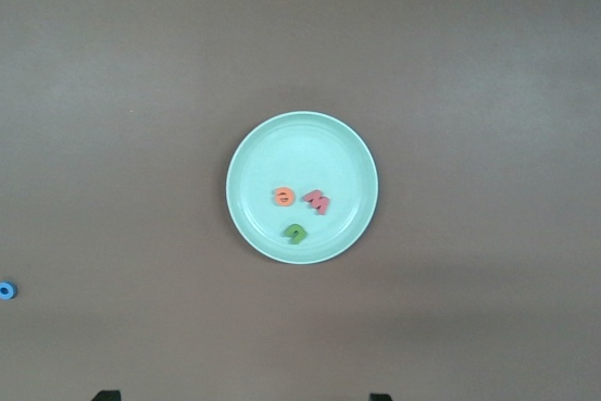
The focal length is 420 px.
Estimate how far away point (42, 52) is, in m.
0.530
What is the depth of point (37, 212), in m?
0.574
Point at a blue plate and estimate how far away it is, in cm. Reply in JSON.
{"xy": [303, 151], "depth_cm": 55.8}
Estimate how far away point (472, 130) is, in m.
0.564
